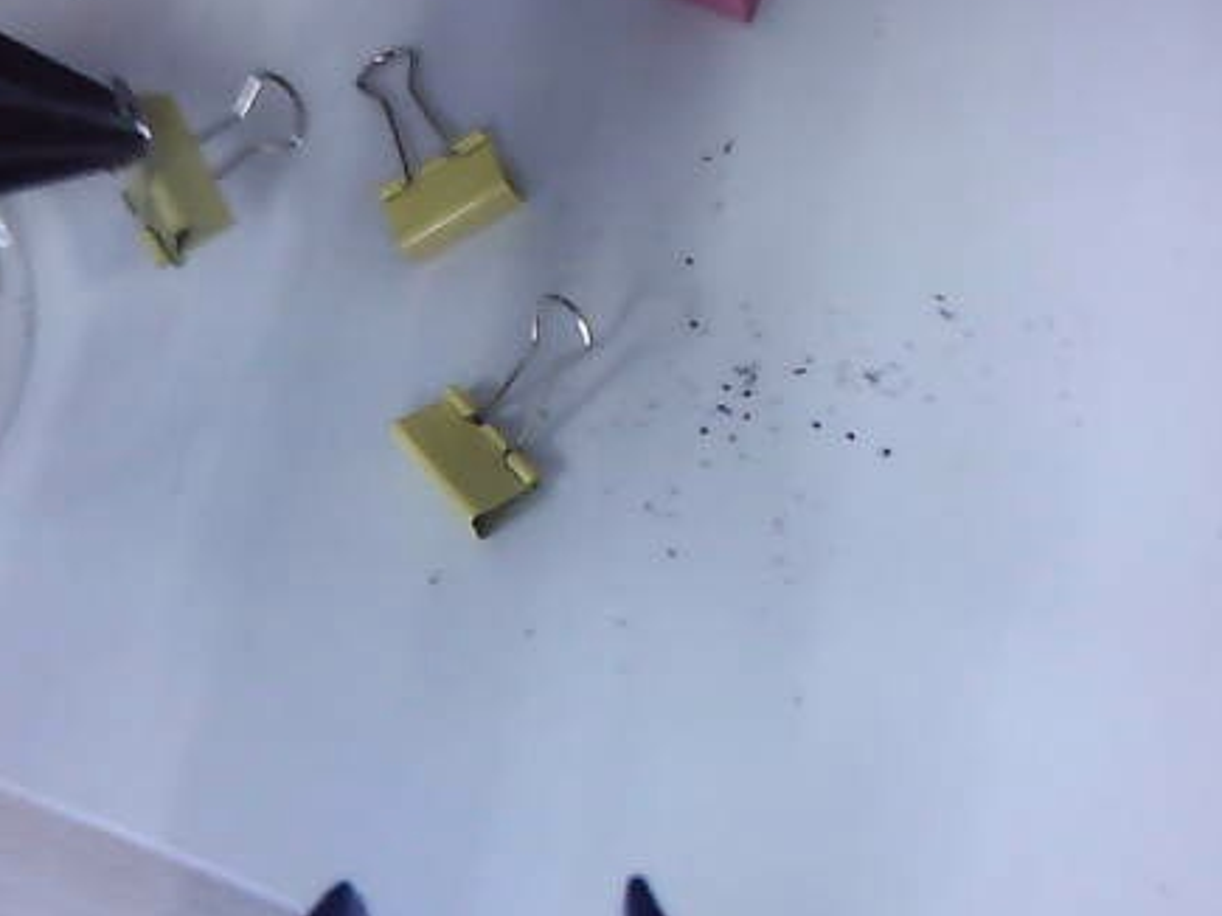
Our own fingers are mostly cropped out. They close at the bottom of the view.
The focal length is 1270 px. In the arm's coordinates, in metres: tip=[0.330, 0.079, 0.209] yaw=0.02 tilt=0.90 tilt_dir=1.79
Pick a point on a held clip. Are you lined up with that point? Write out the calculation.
Held clip: pixel (175, 178)
Spot straight below the gripper: (760, 866)
Offset right in the picture ≈ -0.088 m
Offset up in the picture ≈ 0.109 m
Picture right, in the arm's axes = (cos(yaw), sin(yaw)) = (cos(0.02), sin(0.02)) = (1.000, 0.020)
Picture up, in the arm's axes = (-sin(yaw), cos(yaw)) = (-0.020, 1.000)
Move = offset right · picture right + offset up · picture up = -0.088 · (1.000, 0.020) + 0.109 · (-0.020, 1.000) = (-0.090, 0.107) m
Goal = tip + move = (0.330, 0.079) + (-0.090, 0.107) = (0.240, 0.186) m
Length of the move = √((-0.090)² + 0.107²) = 0.140 m
Lined up (within 0.02 m)? 0.140 ≥ 0.02, so no
